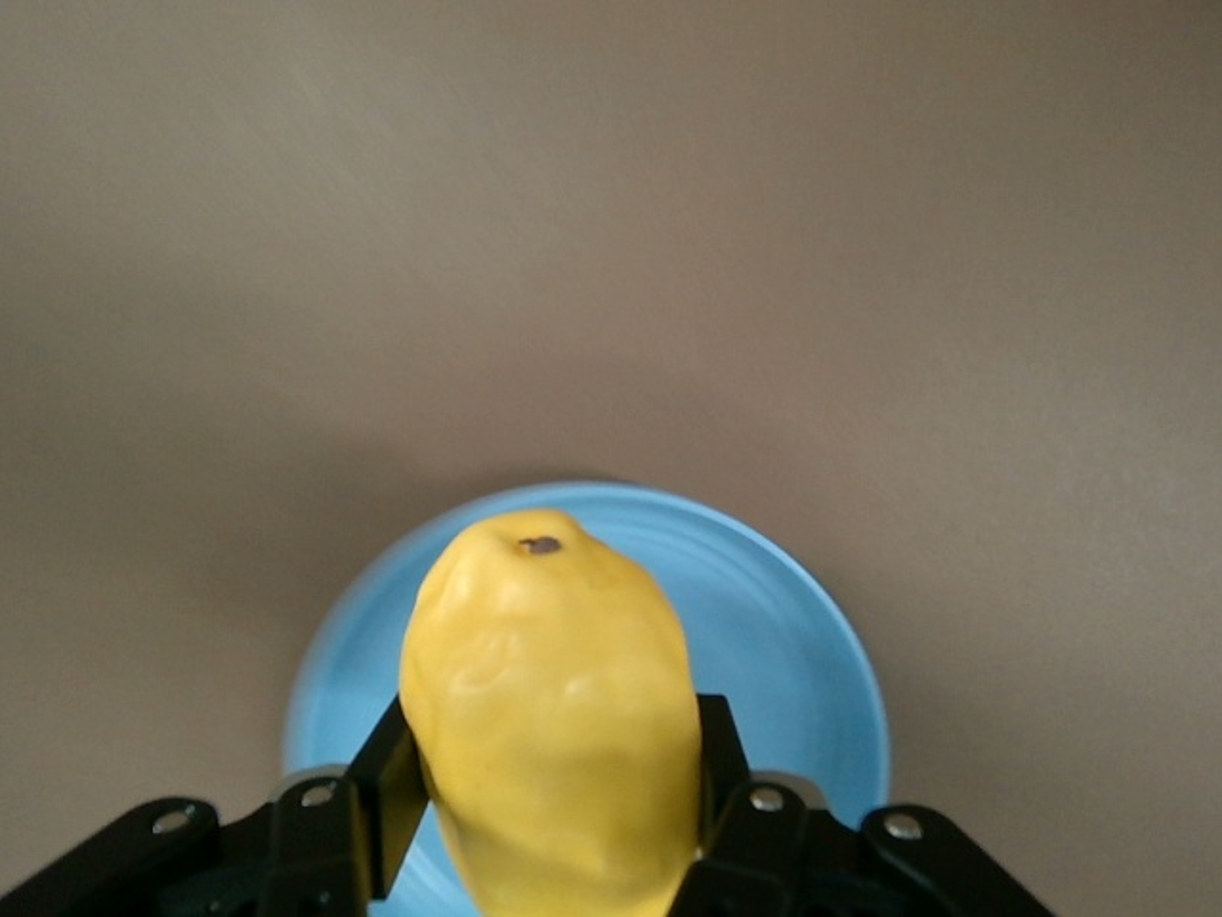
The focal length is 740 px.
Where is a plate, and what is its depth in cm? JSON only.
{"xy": [785, 631], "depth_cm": 25.4}
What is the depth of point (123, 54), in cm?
24.4
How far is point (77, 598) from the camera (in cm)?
26.2
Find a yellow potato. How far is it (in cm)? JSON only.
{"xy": [545, 709], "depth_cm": 12.8}
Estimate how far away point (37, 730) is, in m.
0.27
